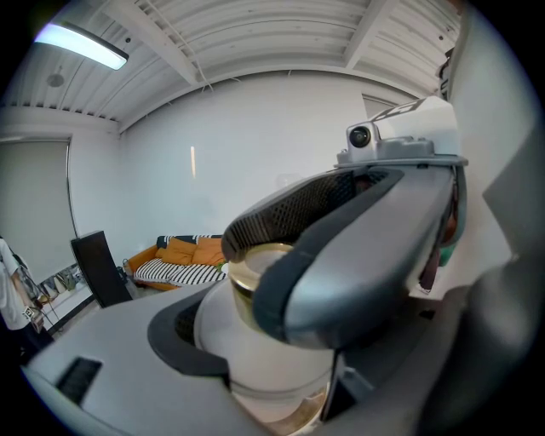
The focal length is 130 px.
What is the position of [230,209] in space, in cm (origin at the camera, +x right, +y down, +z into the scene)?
(-55.8, -10.6, 164.8)

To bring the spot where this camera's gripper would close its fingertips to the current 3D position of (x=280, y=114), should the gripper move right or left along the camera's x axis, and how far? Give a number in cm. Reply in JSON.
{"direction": "right", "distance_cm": 9.0}

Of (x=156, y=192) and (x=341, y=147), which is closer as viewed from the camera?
(x=341, y=147)

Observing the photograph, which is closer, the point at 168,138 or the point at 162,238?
the point at 168,138

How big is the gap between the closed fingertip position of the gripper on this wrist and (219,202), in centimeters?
170.4

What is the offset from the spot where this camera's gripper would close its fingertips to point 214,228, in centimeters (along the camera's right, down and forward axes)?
(-83.5, 9.8, 161.5)

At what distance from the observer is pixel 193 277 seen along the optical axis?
1231mm

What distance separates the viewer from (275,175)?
4.984 ft

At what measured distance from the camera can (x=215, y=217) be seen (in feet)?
5.531

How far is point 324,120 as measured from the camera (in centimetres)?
131.7

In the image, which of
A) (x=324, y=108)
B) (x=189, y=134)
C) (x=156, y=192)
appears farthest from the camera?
(x=156, y=192)

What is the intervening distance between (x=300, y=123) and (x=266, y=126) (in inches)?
16.47

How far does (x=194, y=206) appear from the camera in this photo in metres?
1.666

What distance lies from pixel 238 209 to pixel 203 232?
2.197 feet

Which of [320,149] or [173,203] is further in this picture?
[173,203]

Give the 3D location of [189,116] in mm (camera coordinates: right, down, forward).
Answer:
(-1192, -1462, 1363)

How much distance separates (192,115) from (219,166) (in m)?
0.925

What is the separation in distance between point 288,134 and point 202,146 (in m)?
1.135

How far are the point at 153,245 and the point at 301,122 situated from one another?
292.8 cm

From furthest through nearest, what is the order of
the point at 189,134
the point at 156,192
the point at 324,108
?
the point at 156,192 → the point at 189,134 → the point at 324,108

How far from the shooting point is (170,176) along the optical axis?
1584 mm

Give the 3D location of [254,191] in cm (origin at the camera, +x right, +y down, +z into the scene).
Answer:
(-23.0, -33.5, 157.7)

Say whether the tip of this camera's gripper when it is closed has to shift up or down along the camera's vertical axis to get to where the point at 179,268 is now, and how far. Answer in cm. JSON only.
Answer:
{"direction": "down", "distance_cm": 59.4}

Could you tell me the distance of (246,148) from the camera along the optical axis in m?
1.457

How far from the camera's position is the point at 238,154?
1.479m

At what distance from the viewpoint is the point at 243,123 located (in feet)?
4.529

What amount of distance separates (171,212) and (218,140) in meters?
1.305
